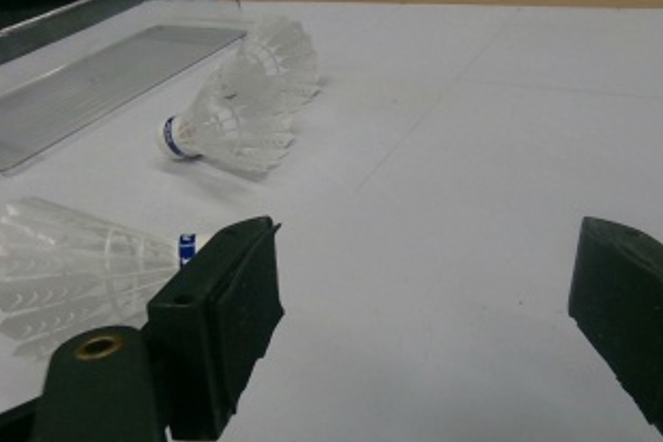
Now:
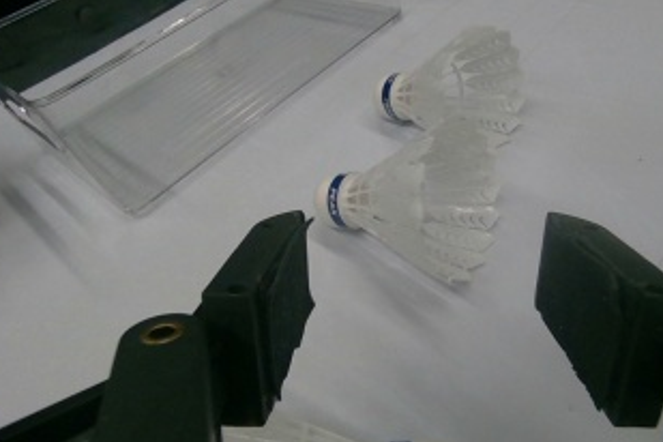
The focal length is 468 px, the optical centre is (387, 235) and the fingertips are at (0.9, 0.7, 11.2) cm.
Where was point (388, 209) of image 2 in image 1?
[209, 136]
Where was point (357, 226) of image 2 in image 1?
[192, 153]
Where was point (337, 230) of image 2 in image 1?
[177, 161]
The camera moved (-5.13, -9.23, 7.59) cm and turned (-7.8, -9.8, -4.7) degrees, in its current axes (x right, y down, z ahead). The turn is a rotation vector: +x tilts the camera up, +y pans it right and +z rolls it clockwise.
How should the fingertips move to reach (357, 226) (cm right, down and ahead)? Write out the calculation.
Same point in image 1: (192, 153)
Lens distortion: small
Corrected for the turn = (192, 153) rotated by (7.8, 9.8, 4.7) degrees = (285, 79)
Disparity in y = 79 - 226 = -147 px
Pixels from centre = 79 - 235 = -156 px
Depth = (focal length * move down - pixels from centre * move ahead) / disparity = (468 * (-9.23) - (-156) * 7.59) / (-147) = (-4319.64 - (-1184.04)) / (-147) = -3135.6 / (-147) = 21.3 cm
Right of the camera = (x - centre x) * depth / focal length = (357 - 387) * 21.3 / 468 = -1.4 cm
Down from the camera = (y - centre y) * depth / focal length = (226 - 235) * 21.3 / 468 = -0.4 cm
Offset = (right, down, depth) - fingertips = (-1.4, -0.4, 21.3) - (0.9, 0.7, 11.2) = (-2.3, -1.1, 10.1) cm
Between the fingers? no
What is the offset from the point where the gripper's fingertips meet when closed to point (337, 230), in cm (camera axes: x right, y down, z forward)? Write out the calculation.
Same point in image 1: (177, 161)
Lens distortion: small
Corrected for the turn = (177, 161) rotated by (7.8, 9.8, 4.7) degrees = (271, 87)
Disparity in y = 87 - 230 = -143 px
Pixels from centre = 87 - 235 = -148 px
Depth = (focal length * move down - pixels from centre * move ahead) / disparity = (468 * (-9.23) - (-148) * 7.59) / (-143) = (-4319.64 - (-1123.32)) / (-143) = -3196.32 / (-143) = 22.4 cm
Right of the camera = (x - centre x) * depth / focal length = (337 - 387) * 22.4 / 468 = -2.4 cm
Down from the camera = (y - centre y) * depth / focal length = (230 - 235) * 22.4 / 468 = -0.2 cm
Offset = (right, down, depth) - fingertips = (-2.4, -0.2, 22.4) - (0.9, 0.7, 11.2) = (-3.3, -0.9, 11.2) cm
Between the fingers? no
